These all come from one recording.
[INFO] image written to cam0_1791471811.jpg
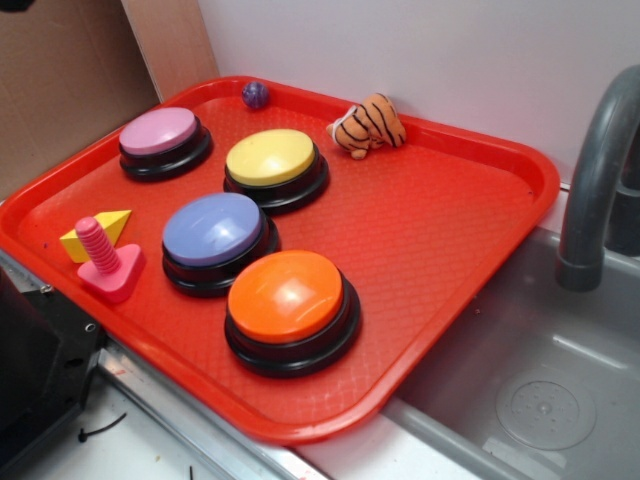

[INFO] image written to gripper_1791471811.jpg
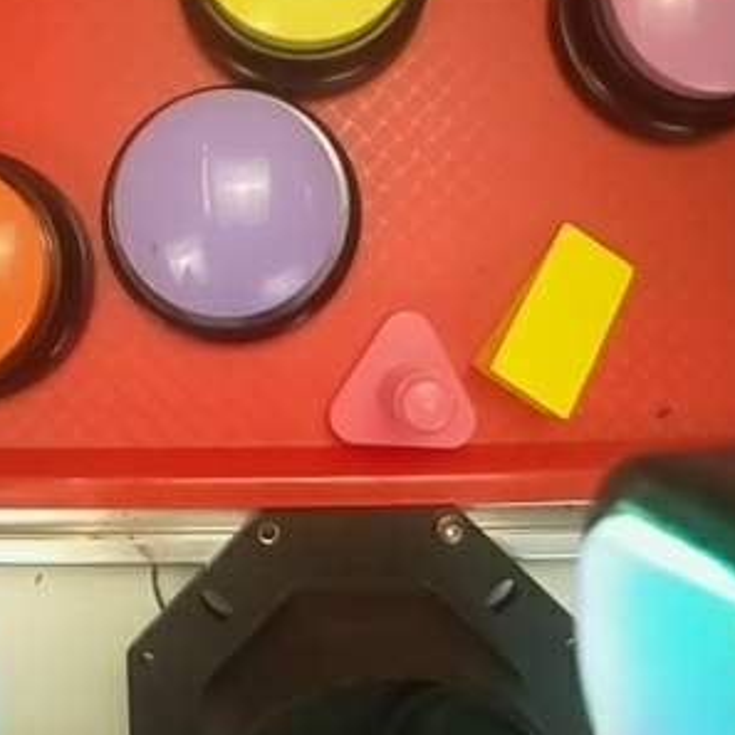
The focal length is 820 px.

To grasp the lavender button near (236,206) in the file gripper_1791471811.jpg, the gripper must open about 2.9 in.
